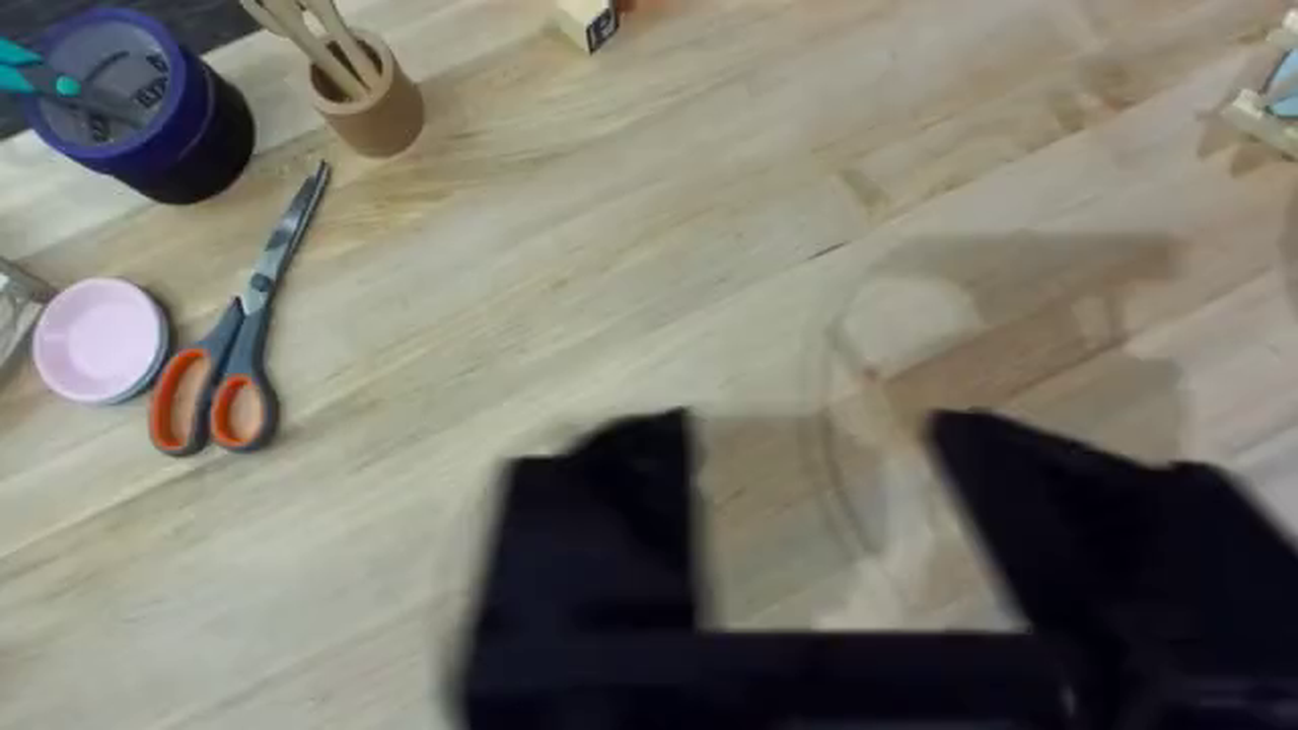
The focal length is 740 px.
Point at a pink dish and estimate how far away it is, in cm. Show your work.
Pixel: (100, 337)
Opposite edges: (102, 278), (102, 404)
Size in pixels = 404 - 278 = 126 px
Physical size: about 8.1 cm
Distance = focal length * physical size / size in pixels = 740 * 8.1 / 126 = 47.6 cm
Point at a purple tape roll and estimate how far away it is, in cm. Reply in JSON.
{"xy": [138, 92], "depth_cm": 43.7}
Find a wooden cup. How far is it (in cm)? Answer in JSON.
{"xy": [368, 98], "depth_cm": 44.8}
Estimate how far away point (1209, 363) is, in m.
0.463
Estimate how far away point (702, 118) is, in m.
0.500
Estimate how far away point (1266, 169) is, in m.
0.484
